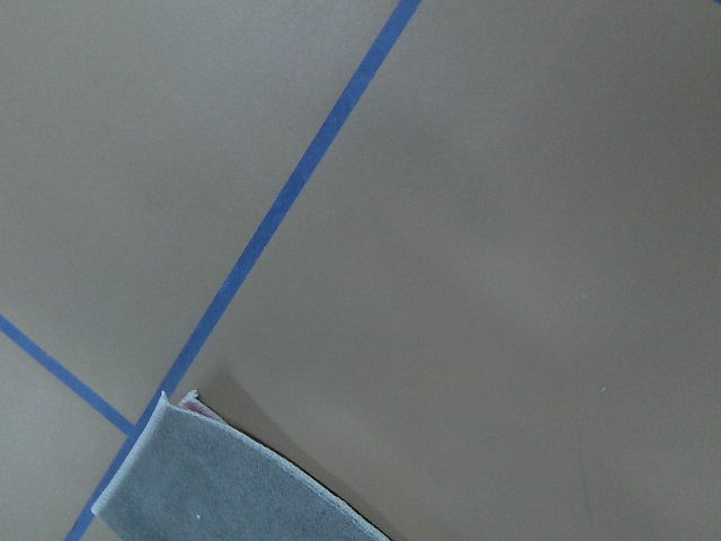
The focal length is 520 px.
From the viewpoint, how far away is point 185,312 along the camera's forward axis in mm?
329

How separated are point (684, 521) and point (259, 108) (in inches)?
12.73

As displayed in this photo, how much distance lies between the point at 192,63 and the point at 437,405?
24.7 cm

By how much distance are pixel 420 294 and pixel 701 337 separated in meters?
0.143

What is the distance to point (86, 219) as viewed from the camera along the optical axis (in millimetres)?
339

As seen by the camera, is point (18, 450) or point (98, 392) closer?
point (98, 392)

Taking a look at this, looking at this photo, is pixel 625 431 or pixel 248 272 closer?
pixel 625 431

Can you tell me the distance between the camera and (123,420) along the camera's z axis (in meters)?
0.350

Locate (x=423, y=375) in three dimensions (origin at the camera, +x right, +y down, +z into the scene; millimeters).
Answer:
(35, 61, 296)

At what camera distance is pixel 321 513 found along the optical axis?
1.047ft

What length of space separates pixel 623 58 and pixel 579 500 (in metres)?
0.233

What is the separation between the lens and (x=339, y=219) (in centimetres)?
29.8

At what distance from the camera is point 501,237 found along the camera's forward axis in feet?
0.912

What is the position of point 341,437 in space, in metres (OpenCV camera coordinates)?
(-0.011, 0.102, 0.313)

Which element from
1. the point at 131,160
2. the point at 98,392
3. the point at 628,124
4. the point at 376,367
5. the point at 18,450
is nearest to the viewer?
the point at 628,124

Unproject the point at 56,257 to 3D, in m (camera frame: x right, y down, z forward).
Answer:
(-0.204, -0.007, 0.347)

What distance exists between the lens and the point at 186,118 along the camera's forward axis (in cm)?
31.4

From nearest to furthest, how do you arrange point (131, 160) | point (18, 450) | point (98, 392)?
point (131, 160), point (98, 392), point (18, 450)

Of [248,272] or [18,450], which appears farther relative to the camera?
[18,450]

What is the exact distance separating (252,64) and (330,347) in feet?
0.560

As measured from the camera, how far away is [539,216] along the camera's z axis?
27.2 centimetres

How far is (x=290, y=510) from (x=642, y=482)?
0.203 meters

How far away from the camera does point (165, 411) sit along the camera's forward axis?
339 millimetres
